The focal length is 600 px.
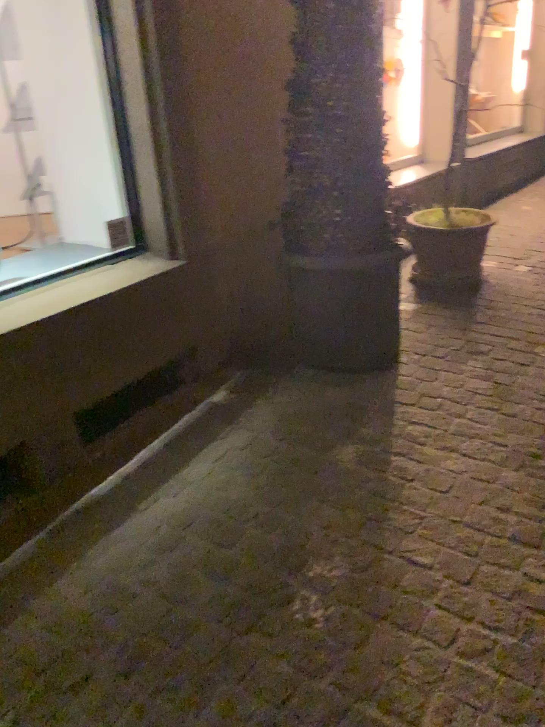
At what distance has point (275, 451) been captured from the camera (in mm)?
2182

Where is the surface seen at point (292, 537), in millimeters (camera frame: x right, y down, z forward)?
(63, 541, 1797)

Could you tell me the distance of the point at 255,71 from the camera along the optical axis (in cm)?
262

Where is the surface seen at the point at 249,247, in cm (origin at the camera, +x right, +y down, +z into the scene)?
(-10, -51, 285)

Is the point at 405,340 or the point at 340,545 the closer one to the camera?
the point at 340,545

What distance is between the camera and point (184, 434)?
232 centimetres

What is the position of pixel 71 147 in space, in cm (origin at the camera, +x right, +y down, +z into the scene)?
(-86, -90, 259)

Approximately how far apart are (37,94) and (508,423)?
98.5 inches

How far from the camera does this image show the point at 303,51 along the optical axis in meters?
2.31

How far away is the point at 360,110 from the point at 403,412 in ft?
3.83

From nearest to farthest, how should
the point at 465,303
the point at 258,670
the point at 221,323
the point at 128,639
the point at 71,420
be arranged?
the point at 258,670
the point at 128,639
the point at 71,420
the point at 221,323
the point at 465,303

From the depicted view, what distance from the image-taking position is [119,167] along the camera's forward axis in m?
2.35

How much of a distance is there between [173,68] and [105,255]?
2.51 feet

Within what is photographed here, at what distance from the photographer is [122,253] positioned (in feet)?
8.10

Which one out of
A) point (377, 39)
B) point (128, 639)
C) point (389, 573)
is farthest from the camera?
point (377, 39)

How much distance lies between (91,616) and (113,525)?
1.12ft

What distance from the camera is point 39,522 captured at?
1.92 m

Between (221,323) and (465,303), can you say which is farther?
(465,303)

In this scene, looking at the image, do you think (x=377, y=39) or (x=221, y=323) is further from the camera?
(x=221, y=323)

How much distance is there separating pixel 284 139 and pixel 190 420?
1.36 metres

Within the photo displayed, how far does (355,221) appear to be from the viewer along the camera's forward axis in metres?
2.45

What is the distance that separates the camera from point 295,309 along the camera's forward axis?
105 inches

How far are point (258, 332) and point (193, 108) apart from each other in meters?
1.08
